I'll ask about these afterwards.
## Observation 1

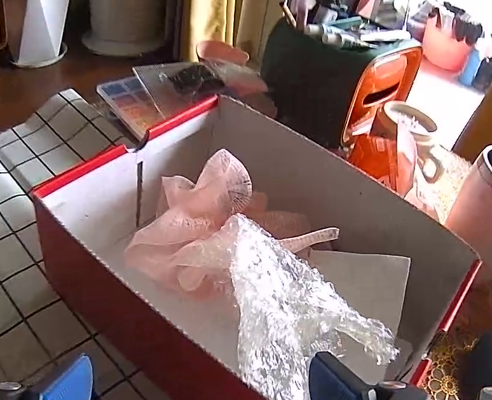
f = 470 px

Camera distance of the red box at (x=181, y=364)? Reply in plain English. The depth is 0.280 meters.
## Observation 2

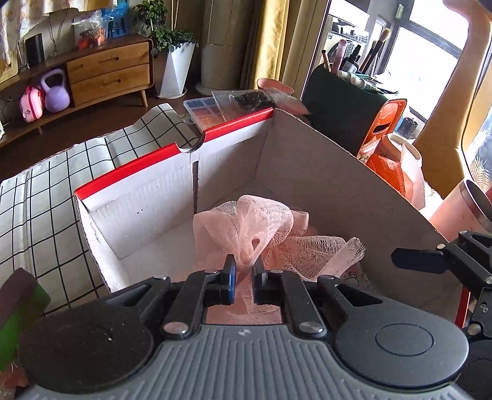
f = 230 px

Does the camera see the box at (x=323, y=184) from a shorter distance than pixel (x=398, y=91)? Yes.
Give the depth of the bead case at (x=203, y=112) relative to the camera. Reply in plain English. It's roughly 0.345 meters from the lens.
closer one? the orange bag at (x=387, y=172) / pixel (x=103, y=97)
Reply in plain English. Should be the orange bag at (x=387, y=172).
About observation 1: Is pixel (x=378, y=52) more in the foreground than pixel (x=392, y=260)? No.
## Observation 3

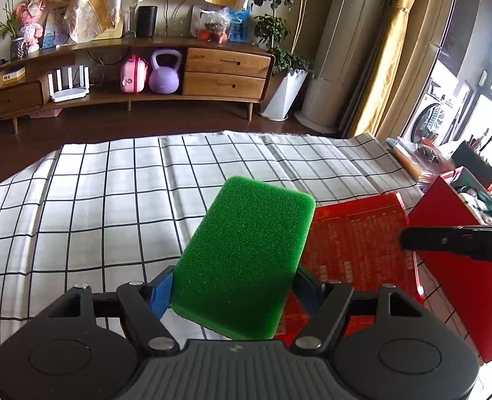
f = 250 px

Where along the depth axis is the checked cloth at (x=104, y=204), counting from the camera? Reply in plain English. Roughly 0.246 meters.
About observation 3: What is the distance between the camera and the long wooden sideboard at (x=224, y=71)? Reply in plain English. 1.316 meters, roughly.
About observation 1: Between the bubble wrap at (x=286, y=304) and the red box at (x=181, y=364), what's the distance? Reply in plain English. Around 0.076 meters, point to point.
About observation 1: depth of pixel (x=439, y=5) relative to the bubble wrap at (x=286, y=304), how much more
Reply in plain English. Approximately 2.139 meters.
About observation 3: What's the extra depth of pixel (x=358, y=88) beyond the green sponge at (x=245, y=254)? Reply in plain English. The gap is 1.324 meters.
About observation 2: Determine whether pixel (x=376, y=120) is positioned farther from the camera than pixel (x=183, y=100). No.
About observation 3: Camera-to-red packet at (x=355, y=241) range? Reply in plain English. It's 0.185 meters away.
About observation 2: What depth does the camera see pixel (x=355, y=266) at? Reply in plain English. Roughly 0.218 meters from the viewpoint.
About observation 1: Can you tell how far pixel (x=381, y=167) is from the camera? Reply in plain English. The depth is 0.478 meters.
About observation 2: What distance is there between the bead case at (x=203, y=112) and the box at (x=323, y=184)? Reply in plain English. approx 0.224 meters
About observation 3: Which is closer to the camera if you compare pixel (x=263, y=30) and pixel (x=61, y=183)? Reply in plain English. Looks like pixel (x=61, y=183).
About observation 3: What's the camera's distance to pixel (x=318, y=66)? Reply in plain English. Pixel (x=318, y=66) sits about 1.546 meters away.
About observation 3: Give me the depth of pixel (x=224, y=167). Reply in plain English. 0.342 meters or so.
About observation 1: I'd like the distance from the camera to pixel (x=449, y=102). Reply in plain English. Somewhere near 2.200 meters.
